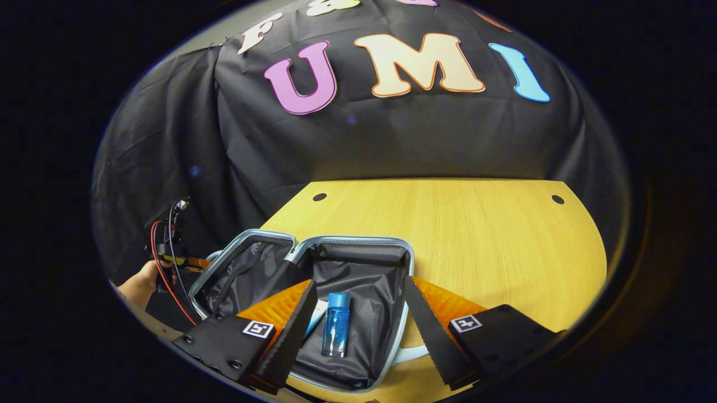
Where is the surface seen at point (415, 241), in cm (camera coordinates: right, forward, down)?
(13.0, 39.1, 9.2)

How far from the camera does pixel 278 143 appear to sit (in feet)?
2.154

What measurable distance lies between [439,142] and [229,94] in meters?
0.956

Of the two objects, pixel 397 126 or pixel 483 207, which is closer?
pixel 483 207

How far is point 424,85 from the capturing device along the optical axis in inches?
15.64

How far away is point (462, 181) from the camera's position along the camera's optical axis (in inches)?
22.19

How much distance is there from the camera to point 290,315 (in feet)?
0.280

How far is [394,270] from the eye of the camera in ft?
1.044

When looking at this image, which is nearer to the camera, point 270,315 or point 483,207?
point 270,315

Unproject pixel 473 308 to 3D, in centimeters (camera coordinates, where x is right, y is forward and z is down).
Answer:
(7.3, 7.9, 7.4)

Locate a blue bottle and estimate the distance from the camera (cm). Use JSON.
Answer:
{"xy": [336, 325], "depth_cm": 23.1}

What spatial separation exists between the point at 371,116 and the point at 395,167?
8.67 inches

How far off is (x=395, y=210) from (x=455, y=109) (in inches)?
16.51

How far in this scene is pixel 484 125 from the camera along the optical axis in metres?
0.427

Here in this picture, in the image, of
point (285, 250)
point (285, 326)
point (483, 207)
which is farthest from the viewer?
point (483, 207)

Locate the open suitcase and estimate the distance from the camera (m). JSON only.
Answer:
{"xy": [358, 246], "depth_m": 0.324}

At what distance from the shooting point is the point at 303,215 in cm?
57.2

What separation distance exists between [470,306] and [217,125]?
3.542 ft

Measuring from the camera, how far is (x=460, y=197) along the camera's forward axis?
491mm
